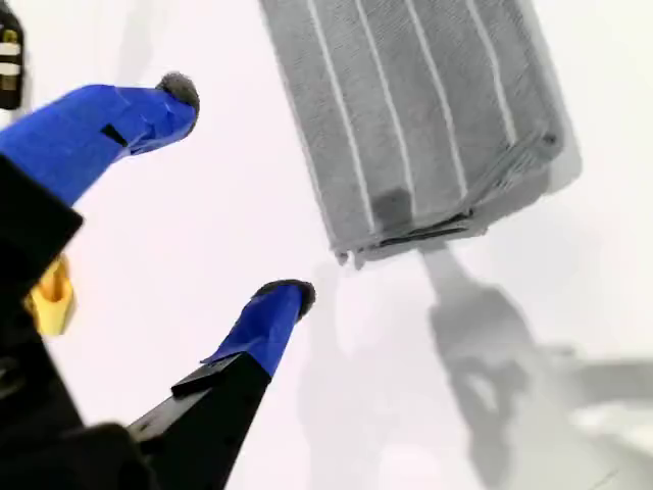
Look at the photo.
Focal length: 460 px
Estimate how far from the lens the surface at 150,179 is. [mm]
About 346 mm

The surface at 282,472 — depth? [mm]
About 286 mm

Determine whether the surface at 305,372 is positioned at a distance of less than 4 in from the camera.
No

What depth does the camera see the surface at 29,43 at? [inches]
About 17.8 in

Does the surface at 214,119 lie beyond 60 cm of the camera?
No

